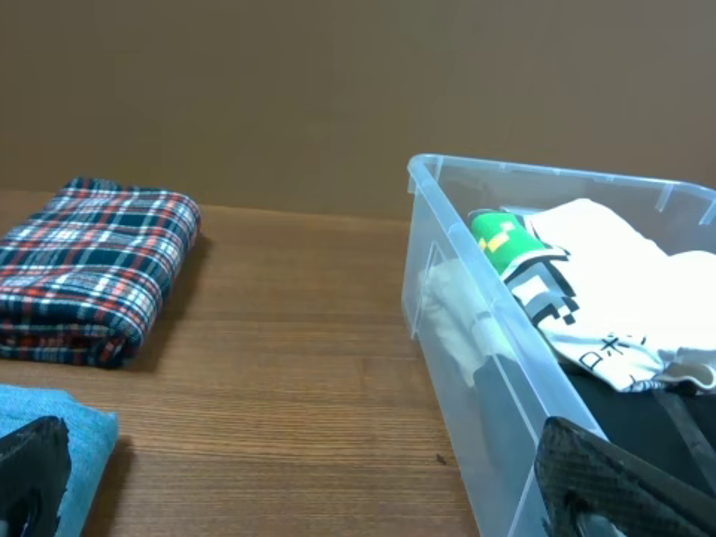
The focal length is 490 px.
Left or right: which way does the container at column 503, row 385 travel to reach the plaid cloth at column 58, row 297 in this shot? left
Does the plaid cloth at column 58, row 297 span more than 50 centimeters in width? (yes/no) no
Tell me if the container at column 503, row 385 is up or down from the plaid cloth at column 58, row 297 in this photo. down
